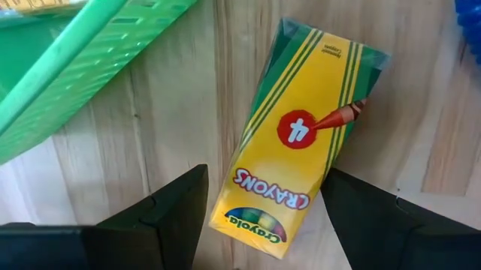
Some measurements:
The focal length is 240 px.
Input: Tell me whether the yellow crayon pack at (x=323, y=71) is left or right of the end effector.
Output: right
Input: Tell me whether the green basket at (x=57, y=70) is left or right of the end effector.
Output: left
